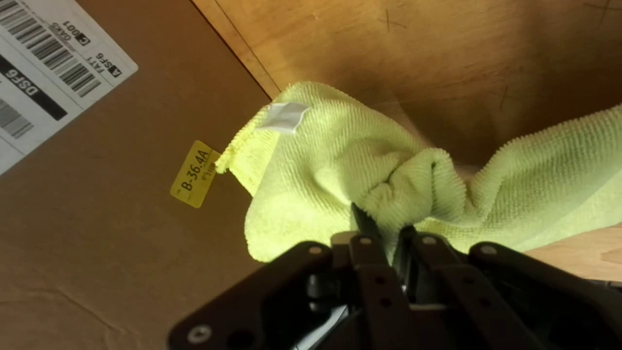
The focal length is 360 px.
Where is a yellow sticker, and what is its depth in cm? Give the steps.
Pixel: (195, 174)
Edge pixels: (181, 166), (212, 181)
Apparent size = √((212 − 181)² + (181 − 166)²) = 34 px
Physical size ≈ 2.4 cm
Distance = focal length × physical size ÷ apparent size = 360 × 2.4 ÷ 34 = 25.4 cm
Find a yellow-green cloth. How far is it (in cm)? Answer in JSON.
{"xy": [311, 160], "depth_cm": 17.4}
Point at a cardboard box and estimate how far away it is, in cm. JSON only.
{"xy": [121, 218], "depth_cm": 21.5}
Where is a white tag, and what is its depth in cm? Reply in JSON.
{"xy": [284, 117], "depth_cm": 17.8}
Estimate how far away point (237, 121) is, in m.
0.294
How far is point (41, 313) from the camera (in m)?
0.182
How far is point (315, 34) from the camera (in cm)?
25.9
